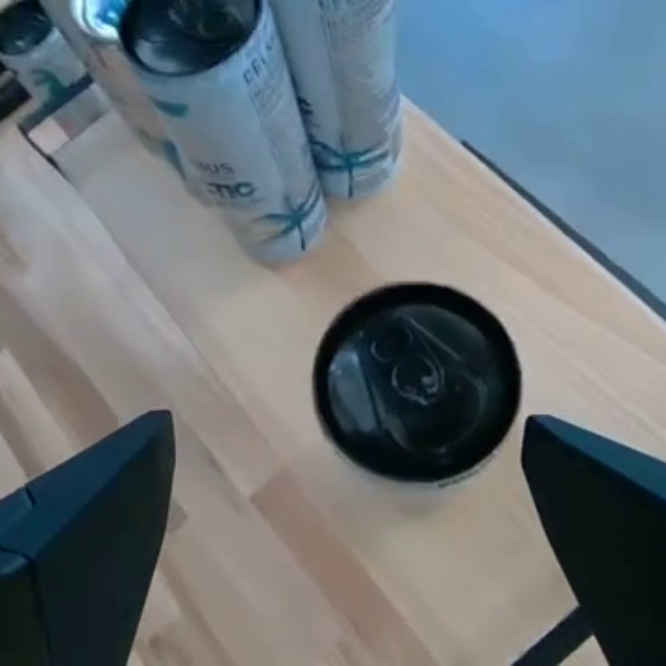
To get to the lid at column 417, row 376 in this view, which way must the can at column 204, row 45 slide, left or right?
right

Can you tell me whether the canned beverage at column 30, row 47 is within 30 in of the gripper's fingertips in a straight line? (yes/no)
yes

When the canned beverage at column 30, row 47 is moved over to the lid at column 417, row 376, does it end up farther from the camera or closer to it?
closer

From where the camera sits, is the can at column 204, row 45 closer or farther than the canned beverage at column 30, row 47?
closer

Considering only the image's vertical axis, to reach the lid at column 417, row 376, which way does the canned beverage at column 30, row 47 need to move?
down

